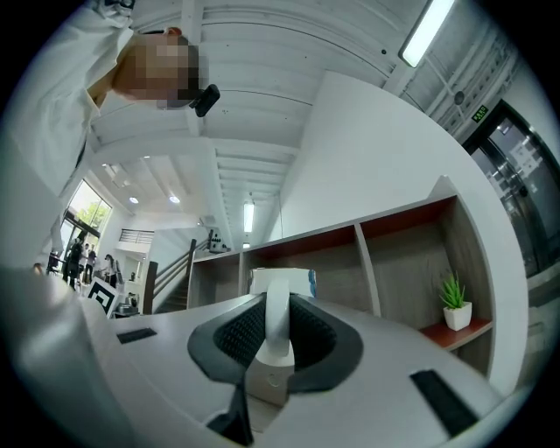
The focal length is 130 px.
For the spot at pixel (199,290) versus the spot at pixel (395,229), closer to the camera is the spot at pixel (395,229).
Relative to the camera, the spot at pixel (265,258) sits at a depth of 442 mm.
The spot at pixel (185,128) has a depth from the camera of 1213 mm.
The spot at pixel (392,151) and the spot at pixel (244,129) differ in depth, and the closer of them is the spot at pixel (392,151).
Seen from the camera, the spot at pixel (272,129) lies at a depth of 1427 mm.
The spot at pixel (244,129) and the spot at pixel (392,151) sit about 1620 mm from each other.
The 3D distance between the spot at pixel (272,129) and the spot at pixel (395,229) comes to 1735 mm.
